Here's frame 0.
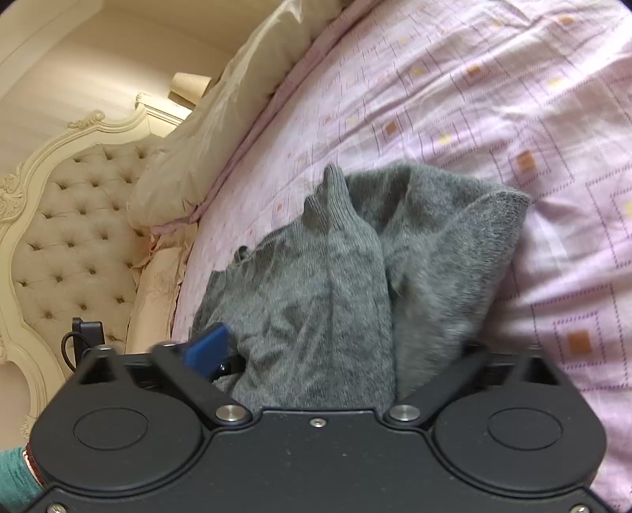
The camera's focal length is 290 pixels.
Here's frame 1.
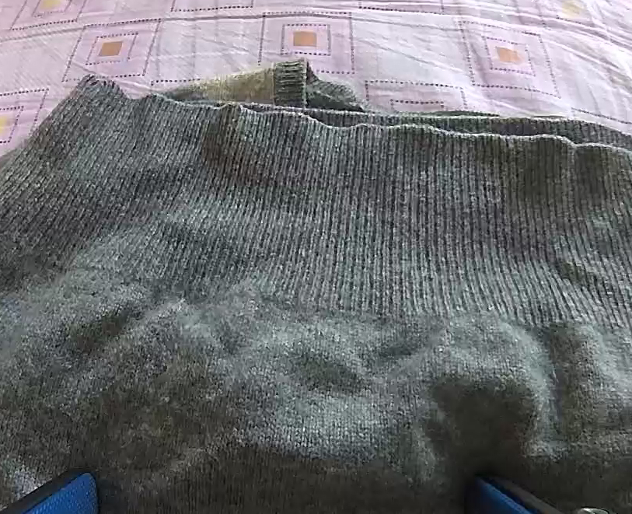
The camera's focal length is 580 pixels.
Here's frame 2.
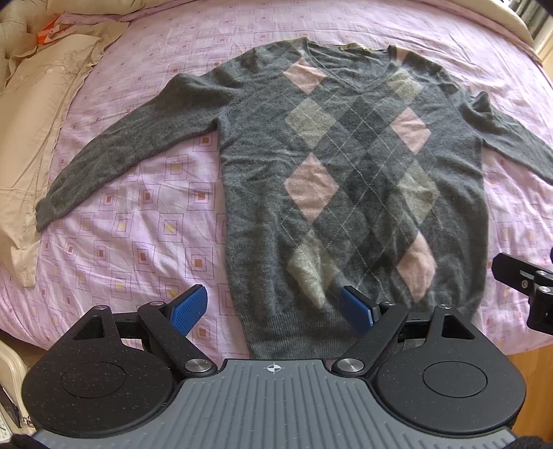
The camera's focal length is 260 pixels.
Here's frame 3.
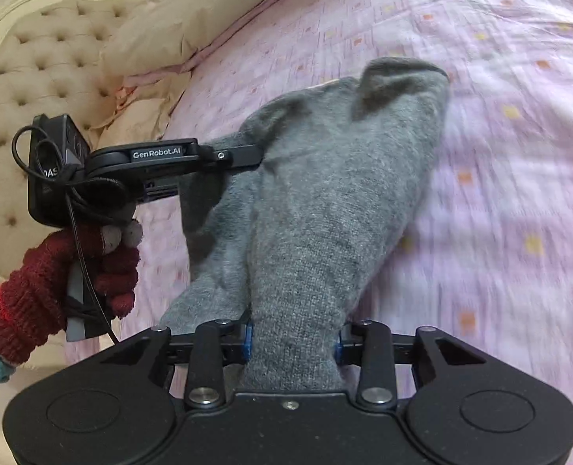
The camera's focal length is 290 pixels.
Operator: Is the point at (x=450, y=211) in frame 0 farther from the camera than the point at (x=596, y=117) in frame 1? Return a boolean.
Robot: false
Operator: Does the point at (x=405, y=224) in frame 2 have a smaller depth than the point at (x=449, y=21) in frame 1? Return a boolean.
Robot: false
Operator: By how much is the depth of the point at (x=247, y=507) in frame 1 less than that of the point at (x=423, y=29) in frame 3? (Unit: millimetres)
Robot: 79 millimeters
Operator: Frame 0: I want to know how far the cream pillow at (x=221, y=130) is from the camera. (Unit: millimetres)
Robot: approximately 580 millimeters
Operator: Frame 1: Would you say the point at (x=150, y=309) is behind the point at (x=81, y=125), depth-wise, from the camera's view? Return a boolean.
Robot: false
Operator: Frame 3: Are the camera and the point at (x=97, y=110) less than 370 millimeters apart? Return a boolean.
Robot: false
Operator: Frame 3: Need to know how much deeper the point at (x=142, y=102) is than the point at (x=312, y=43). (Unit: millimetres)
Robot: approximately 352 millimeters
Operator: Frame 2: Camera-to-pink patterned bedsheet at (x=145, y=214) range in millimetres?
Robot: approximately 321 millimeters
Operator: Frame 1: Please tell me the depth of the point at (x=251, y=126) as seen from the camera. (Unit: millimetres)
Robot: approximately 185 millimeters
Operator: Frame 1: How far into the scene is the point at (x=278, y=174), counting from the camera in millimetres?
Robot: approximately 178 millimeters
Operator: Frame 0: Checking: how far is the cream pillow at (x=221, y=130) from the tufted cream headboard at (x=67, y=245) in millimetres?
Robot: approximately 931 millimeters
